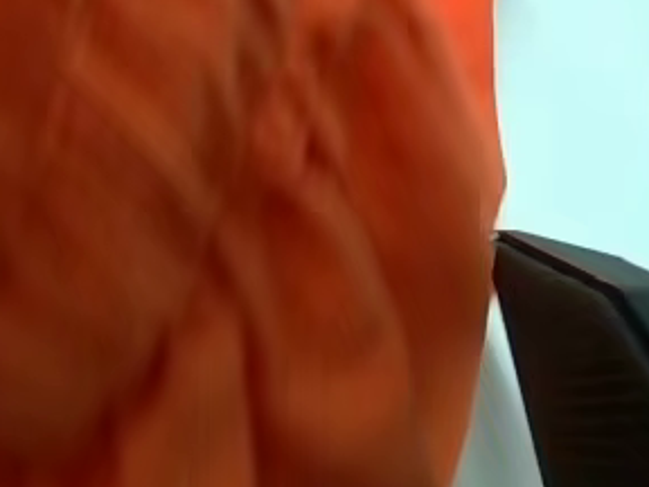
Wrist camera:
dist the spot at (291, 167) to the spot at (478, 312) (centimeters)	2.8
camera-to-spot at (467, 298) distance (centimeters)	9.2
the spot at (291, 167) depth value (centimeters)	7.6
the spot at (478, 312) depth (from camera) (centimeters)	9.3
